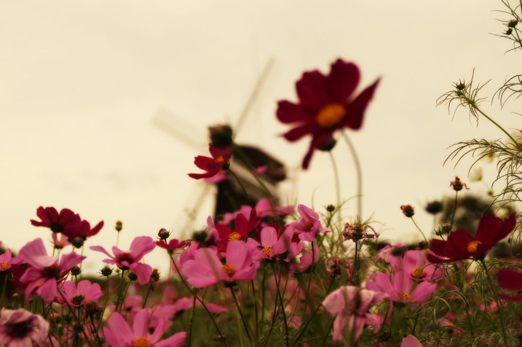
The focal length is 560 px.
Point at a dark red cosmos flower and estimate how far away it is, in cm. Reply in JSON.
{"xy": [325, 105], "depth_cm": 43.3}
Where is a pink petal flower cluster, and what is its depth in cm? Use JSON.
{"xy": [219, 270], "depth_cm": 49.1}
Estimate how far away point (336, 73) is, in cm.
42.7
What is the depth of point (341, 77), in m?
0.425
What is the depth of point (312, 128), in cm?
42.3
